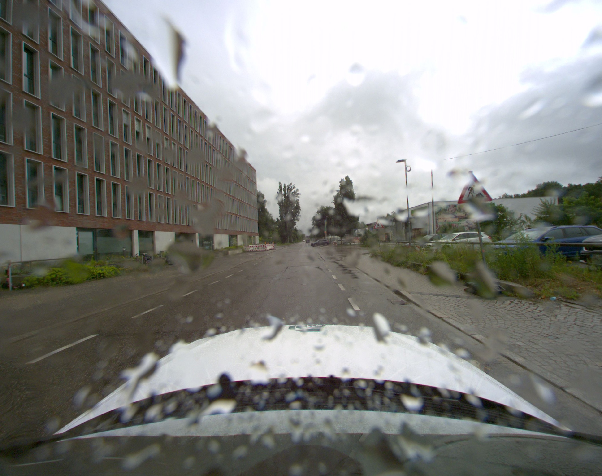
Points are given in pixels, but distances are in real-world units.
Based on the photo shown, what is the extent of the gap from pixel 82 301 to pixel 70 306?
2.10ft

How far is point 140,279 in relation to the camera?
463 inches

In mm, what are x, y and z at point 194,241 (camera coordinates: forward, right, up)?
(31778, -14685, -470)

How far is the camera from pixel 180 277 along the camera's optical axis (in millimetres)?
12222

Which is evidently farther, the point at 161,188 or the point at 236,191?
the point at 236,191

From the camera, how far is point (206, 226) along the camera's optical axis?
114 feet

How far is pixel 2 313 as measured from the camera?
6102mm

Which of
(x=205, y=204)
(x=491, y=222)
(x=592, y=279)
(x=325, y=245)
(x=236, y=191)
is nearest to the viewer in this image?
(x=592, y=279)

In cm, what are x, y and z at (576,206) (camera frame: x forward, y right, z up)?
(2495, 3056, 344)

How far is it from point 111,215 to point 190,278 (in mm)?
12342

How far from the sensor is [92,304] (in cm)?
679

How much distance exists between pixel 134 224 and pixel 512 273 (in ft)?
85.1

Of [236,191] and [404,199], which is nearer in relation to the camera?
[404,199]

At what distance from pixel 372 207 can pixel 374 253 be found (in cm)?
364

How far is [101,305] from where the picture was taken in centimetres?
666

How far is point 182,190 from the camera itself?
29171 mm

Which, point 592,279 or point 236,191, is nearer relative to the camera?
point 592,279

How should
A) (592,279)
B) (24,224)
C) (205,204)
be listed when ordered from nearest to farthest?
(592,279) < (24,224) < (205,204)

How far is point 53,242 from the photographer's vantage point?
1486 cm

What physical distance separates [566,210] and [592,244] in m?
28.9

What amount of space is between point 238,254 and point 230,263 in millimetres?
15018

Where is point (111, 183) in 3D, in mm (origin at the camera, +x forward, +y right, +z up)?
(19031, -15530, 4409)

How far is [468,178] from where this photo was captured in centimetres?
557
